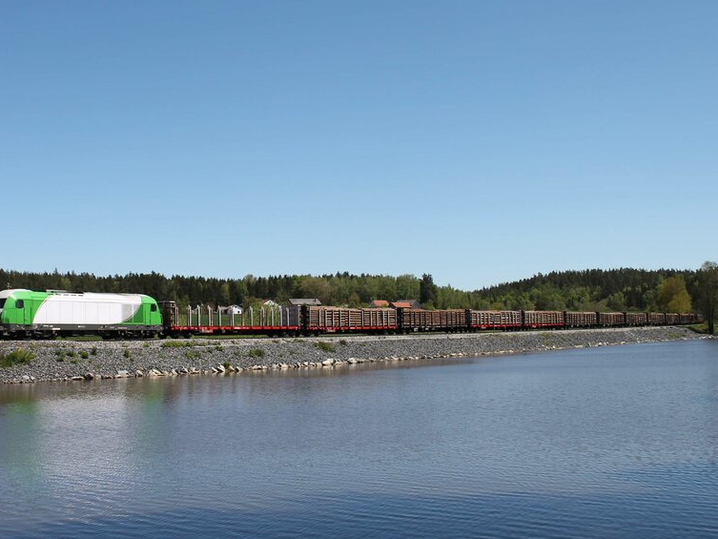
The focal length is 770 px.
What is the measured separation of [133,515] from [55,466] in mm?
5402

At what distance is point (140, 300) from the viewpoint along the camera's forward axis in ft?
191

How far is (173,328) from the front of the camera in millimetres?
60844

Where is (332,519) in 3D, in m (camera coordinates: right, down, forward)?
(-0.48, 4.35, 13.42)

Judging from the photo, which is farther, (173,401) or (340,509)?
(173,401)

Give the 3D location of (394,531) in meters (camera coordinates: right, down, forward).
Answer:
(0.57, 4.29, 12.67)

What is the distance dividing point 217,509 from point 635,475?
9.07m

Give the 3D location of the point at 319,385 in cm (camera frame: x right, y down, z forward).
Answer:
(-207, 607, 4007)

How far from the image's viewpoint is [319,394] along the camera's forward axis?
35509 millimetres

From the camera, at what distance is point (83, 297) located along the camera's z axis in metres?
53.7

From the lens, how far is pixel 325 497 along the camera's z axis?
49.3ft

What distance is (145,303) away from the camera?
58555mm

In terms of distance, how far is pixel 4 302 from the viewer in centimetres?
4925

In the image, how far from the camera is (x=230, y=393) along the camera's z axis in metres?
35.6

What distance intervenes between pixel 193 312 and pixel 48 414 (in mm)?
42942

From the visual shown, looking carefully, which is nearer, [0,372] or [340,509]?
[340,509]

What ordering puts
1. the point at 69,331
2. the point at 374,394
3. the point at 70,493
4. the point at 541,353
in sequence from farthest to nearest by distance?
the point at 541,353, the point at 69,331, the point at 374,394, the point at 70,493

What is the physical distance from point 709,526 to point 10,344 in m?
39.9

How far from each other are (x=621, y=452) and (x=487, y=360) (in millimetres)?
47546

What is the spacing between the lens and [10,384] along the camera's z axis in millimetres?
38360

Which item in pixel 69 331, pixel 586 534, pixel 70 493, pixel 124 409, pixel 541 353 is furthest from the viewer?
pixel 541 353

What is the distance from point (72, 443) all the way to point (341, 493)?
9.71 m
